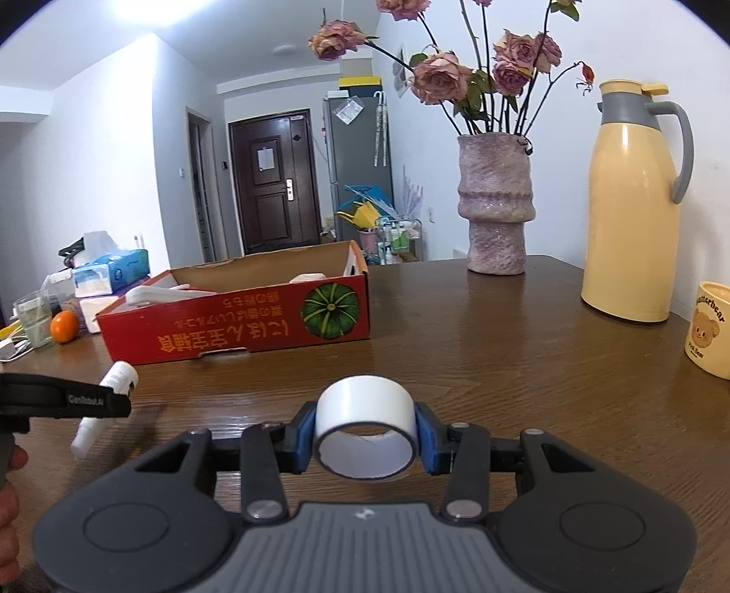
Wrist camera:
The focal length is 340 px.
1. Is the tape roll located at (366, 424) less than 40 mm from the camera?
no
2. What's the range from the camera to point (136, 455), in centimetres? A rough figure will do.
20
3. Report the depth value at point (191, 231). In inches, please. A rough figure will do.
118
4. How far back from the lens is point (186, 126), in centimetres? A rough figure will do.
268
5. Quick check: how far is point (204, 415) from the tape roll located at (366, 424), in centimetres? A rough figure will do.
20
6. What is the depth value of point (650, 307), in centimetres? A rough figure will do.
31
